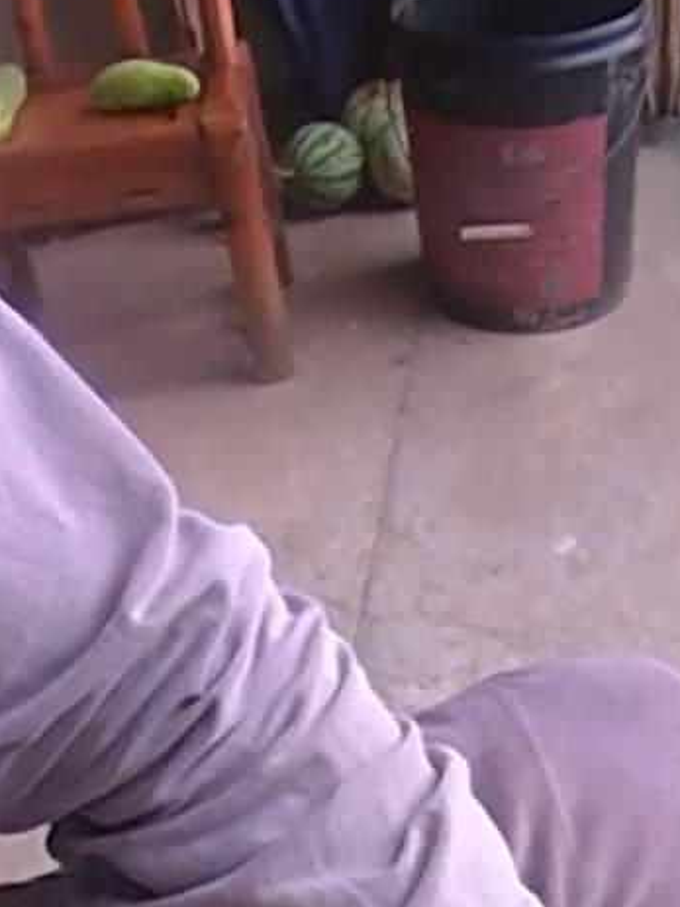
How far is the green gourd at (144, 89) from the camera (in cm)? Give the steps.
Edge pixels: (88, 86), (201, 84)
Physical span: about 12.4 cm
Span in pixels = sqrt((201 - 88)^2 + (86 - 84)^2) = 113 px
Focal length: about 1250 px
Distance = focal length * physical span / span in pixels = 1250 * 12.4 / 113 = 137.2 cm
